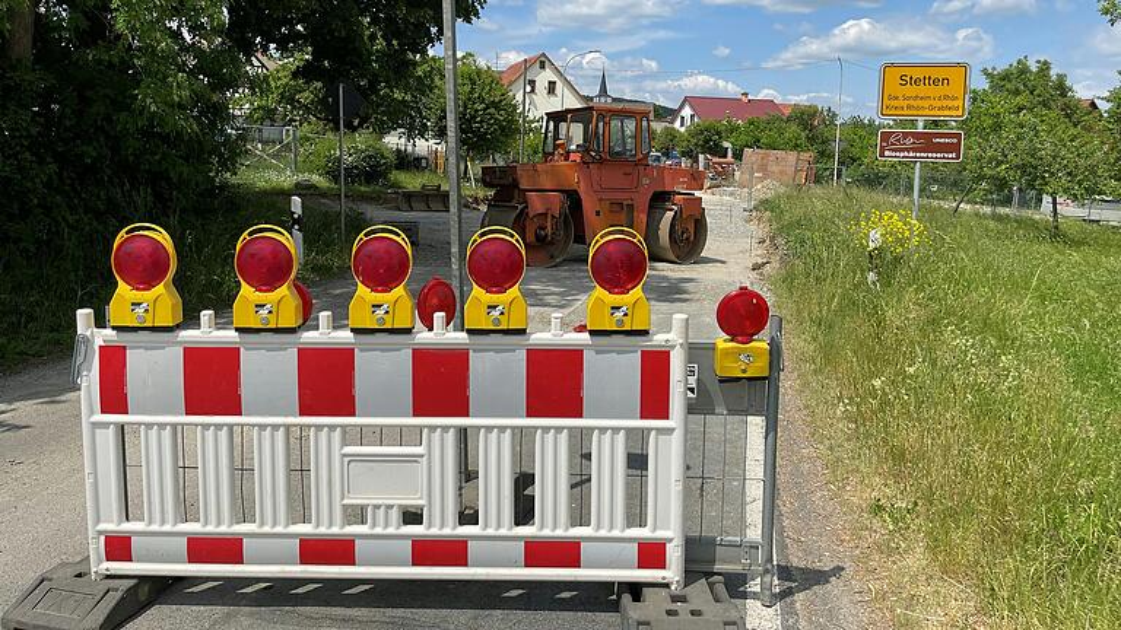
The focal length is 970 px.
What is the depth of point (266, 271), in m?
3.604
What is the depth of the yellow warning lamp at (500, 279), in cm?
360.7
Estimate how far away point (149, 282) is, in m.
3.588
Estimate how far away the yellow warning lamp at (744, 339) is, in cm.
371.7
